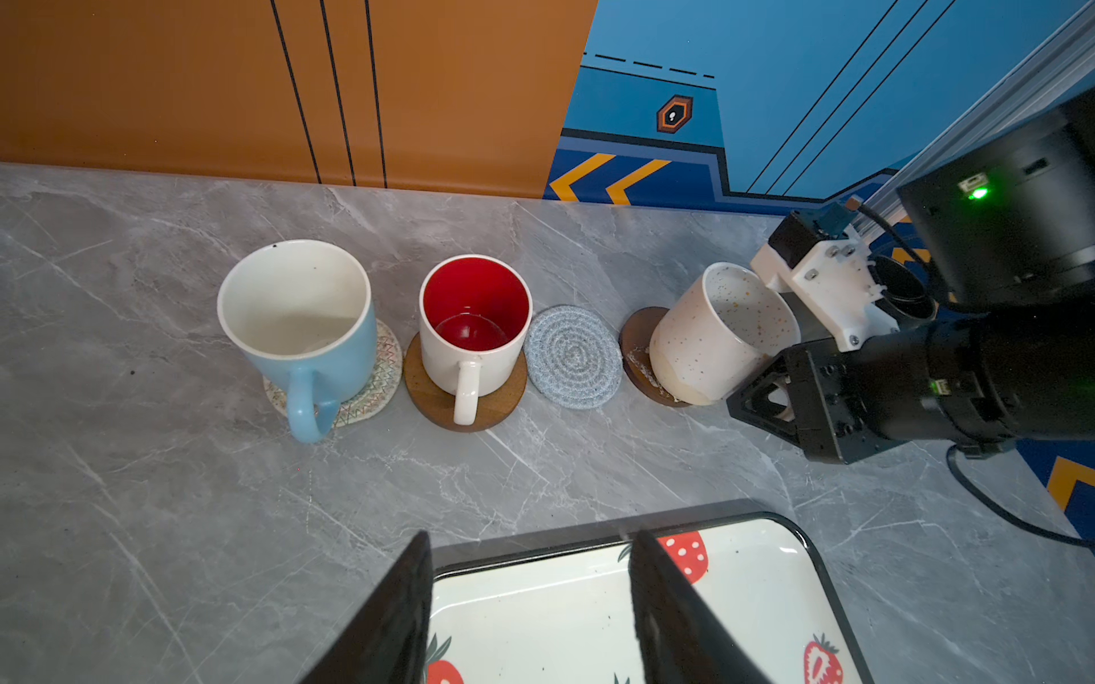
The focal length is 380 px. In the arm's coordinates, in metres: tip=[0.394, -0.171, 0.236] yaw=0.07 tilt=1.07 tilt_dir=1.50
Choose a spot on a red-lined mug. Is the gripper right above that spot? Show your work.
Red-lined mug: at (473, 297)
Spot straight below the gripper: (456, 590)
Offset right in the picture ~ -0.009 m (measured in the arm's xy plane; from this camera angle, the point appears right of the landing spot)
Offset up in the picture ~ 0.204 m
Picture right, in the arm's axes = (cos(yaw), sin(yaw)) = (cos(0.07), sin(0.07)) = (0.998, 0.070)
Picture up, in the arm's axes = (-sin(yaw), cos(yaw)) = (-0.070, 0.998)
Move = offset right * picture right + offset up * picture up = -0.009 * (0.998, 0.070) + 0.204 * (-0.070, 0.998) = (-0.023, 0.203) m
New position = tip + move = (0.394, -0.171) + (-0.023, 0.203) = (0.371, 0.032) m
Length of the move = sqrt((-0.023)**2 + 0.203**2) = 0.204 m
Lined up (within 0.02 m)? 0.204 >= 0.02, so no
